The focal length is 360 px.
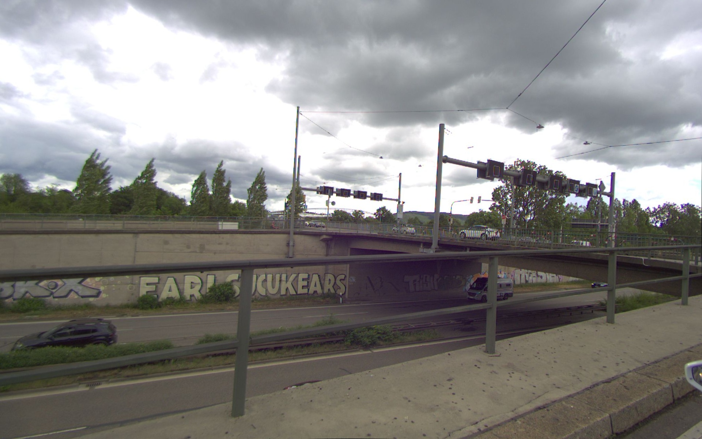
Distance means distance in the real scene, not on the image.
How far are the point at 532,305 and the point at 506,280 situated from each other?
592 cm

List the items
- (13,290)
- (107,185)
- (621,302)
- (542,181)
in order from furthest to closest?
(107,185)
(621,302)
(542,181)
(13,290)

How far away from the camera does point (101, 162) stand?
41815 millimetres

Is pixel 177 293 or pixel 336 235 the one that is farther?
pixel 336 235

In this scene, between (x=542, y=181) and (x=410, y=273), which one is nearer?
(x=542, y=181)

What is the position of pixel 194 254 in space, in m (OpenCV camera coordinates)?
(-13.76, 2.63, 31.07)

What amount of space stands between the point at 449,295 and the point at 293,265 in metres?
18.5

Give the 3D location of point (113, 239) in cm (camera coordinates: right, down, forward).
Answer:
(-1878, 133, 2816)

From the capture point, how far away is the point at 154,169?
3908cm

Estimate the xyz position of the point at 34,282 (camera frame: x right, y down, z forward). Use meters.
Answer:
(-22.89, 4.19, 25.79)

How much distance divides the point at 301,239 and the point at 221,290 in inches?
344

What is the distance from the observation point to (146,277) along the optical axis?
29.3 meters

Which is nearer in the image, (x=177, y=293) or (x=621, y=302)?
(x=177, y=293)

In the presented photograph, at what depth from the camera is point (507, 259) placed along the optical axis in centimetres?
2209

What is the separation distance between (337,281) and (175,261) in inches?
618

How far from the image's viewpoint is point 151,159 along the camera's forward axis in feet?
129

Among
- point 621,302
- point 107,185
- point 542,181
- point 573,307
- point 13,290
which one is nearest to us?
point 13,290

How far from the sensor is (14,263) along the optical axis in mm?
25208

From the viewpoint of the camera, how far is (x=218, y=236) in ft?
105

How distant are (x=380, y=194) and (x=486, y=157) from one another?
34.9 m

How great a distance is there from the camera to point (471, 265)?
4892cm

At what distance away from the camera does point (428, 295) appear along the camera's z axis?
1614 inches

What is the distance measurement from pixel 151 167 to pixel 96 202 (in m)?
8.79
